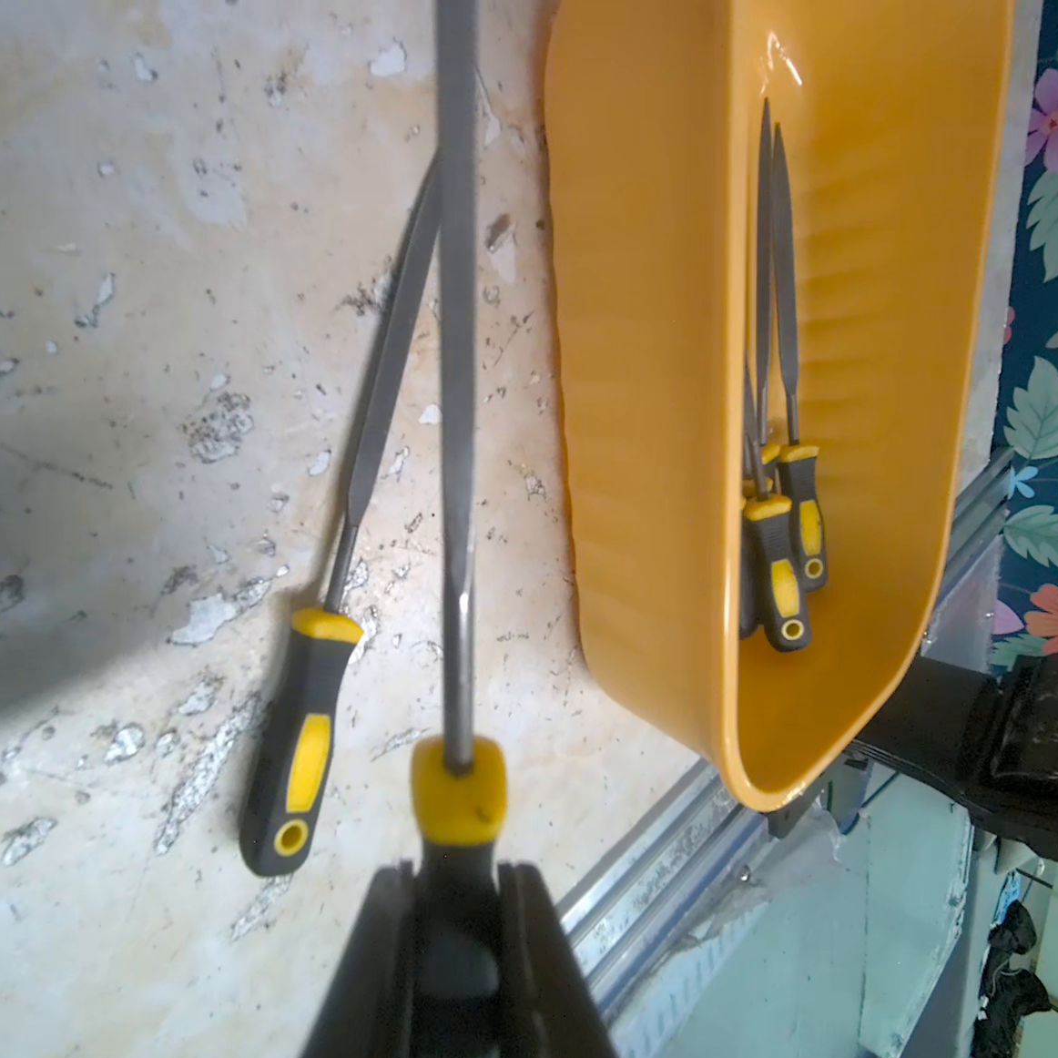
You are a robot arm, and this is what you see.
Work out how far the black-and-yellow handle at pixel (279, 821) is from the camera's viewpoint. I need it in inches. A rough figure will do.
about 6 in

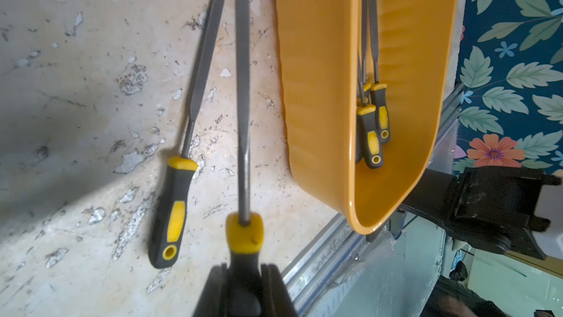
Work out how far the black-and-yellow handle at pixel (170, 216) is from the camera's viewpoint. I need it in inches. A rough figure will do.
about 5 in

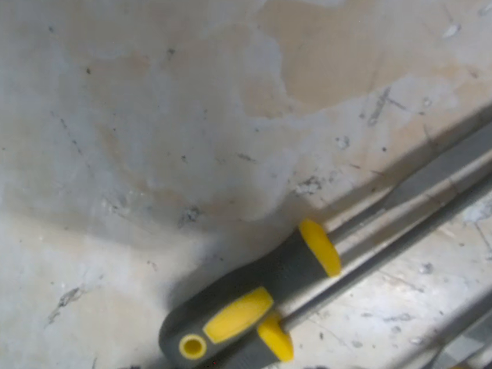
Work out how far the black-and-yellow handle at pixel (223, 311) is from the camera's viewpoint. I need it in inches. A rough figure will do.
about 5 in

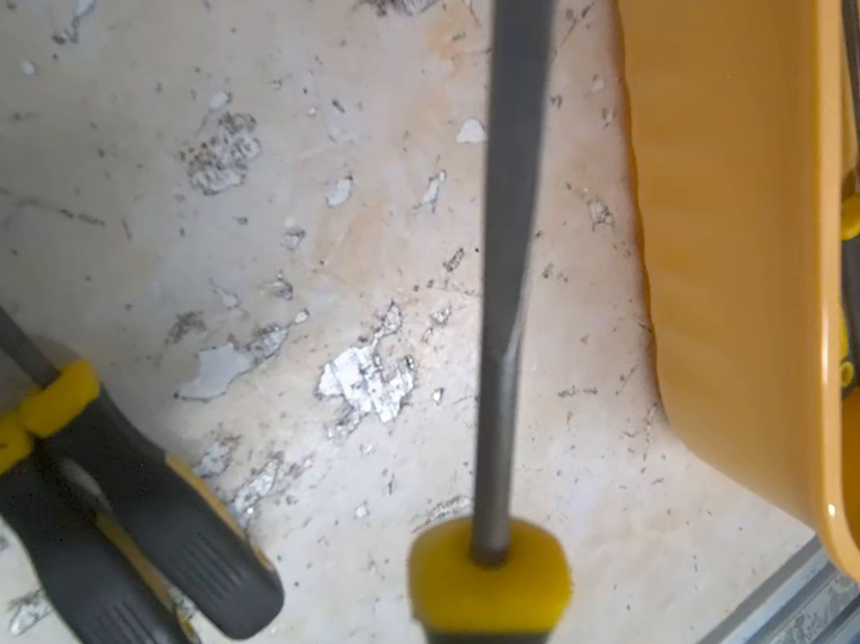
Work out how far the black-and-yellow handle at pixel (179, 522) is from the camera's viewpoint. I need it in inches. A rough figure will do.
about 5 in

